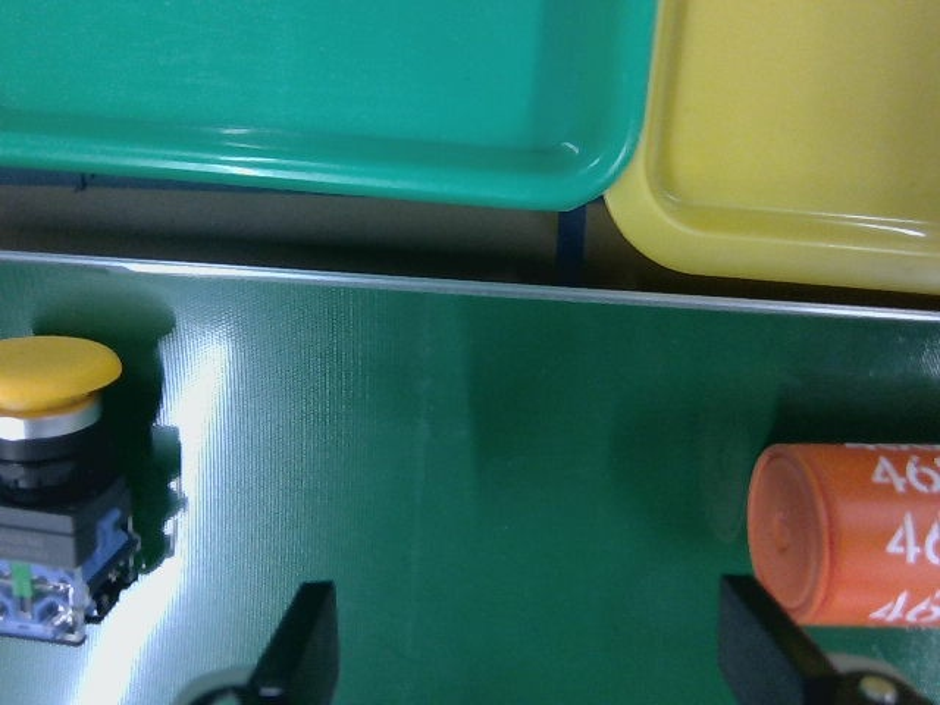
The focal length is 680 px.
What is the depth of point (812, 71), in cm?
24.1
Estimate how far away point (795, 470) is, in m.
0.180
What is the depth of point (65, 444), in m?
0.177
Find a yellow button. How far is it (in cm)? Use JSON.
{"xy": [52, 456], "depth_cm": 17.6}
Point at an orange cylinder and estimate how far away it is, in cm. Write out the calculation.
Location: (852, 536)
Endpoints: (843, 444), (843, 624)
Apparent size = 624 - 444 = 180 px
Physical size: about 4.5 cm
Depth = focal length * physical size / apparent size = 680 * 4.5 / 180 = 17.0 cm
